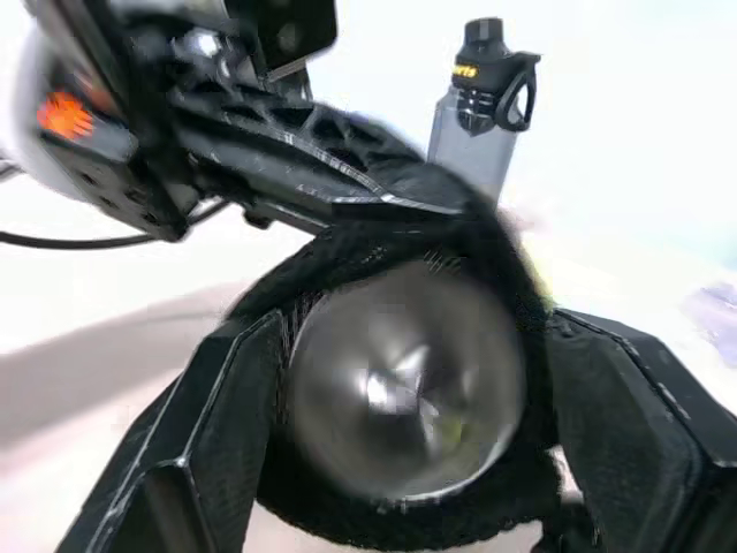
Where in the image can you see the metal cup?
[402, 386]

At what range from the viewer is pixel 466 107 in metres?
0.415

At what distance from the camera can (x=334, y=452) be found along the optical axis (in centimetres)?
9.4

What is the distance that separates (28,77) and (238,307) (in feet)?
0.252

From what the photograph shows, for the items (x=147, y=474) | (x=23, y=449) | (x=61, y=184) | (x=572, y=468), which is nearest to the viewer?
(x=147, y=474)

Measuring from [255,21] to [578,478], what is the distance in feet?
0.477

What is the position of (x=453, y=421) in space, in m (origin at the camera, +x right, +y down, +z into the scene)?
(0.019, 0.031, 0.098)

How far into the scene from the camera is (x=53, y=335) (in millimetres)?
266

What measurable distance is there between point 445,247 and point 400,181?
1.7cm

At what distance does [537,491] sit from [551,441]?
11 millimetres

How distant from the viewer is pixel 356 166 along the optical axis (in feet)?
0.319

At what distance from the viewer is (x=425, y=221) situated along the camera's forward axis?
9.7cm

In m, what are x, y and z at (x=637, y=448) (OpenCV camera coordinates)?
(0.039, 0.025, 0.065)

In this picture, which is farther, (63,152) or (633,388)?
(63,152)

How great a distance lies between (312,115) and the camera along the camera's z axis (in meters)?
0.101

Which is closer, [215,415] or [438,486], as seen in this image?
[215,415]

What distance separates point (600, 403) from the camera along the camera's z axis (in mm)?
75

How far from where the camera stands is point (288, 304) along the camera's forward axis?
100 mm
